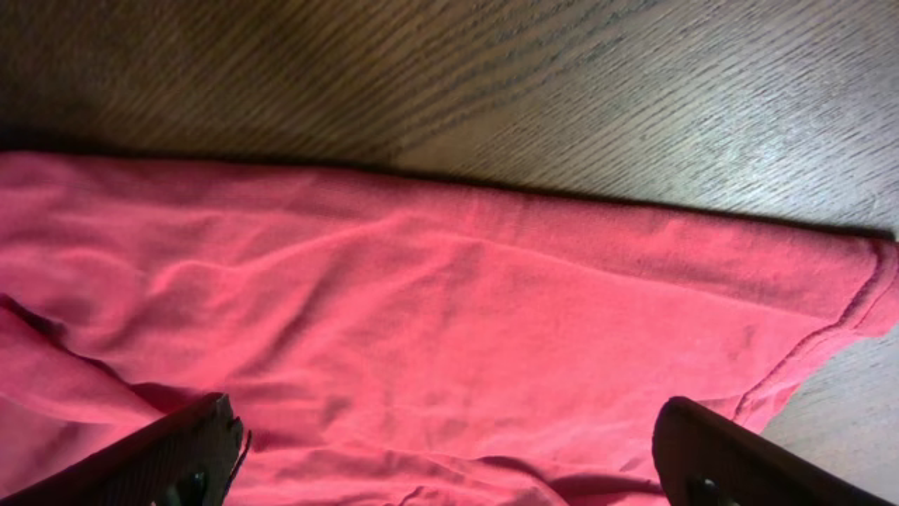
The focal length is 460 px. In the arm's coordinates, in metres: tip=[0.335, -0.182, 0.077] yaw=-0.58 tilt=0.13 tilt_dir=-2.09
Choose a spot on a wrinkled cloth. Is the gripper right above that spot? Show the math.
Wrinkled cloth: pixel (451, 335)
Spot straight below the gripper: (445, 225)
Gap right in the picture ≈ 0.003 m
Gap up in the picture ≈ -0.054 m
Picture right, in the arm's axes = (cos(yaw), sin(yaw)) = (cos(-0.58), sin(-0.58)) = (0.836, -0.548)
Picture up, in the arm's axes = (-sin(yaw), cos(yaw)) = (0.548, 0.836)
Move = gap right · picture right + gap up · picture up = 0.003 · (0.836, -0.548) + (-0.054) · (0.548, 0.836) = (-0.027, -0.047) m
New position = tip + move = (0.335, -0.182) + (-0.027, -0.047) = (0.308, -0.229) m
Distance to move = √((-0.027)² + (-0.047)²) = 0.054 m
Lined up (within 0.02 m)? 0.054 ≥ 0.02, so no
